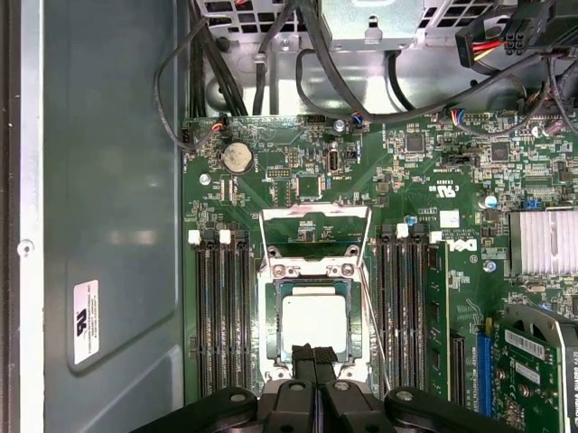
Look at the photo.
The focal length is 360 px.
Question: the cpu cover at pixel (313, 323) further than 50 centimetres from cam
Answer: nope

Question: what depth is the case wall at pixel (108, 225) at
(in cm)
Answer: 16.0 centimetres

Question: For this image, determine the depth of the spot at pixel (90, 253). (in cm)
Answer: 14.5 centimetres

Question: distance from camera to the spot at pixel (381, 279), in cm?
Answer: 24.3 centimetres

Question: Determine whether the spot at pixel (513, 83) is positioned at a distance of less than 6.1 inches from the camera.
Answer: nope

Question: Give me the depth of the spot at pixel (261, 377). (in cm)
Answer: 24.6 centimetres

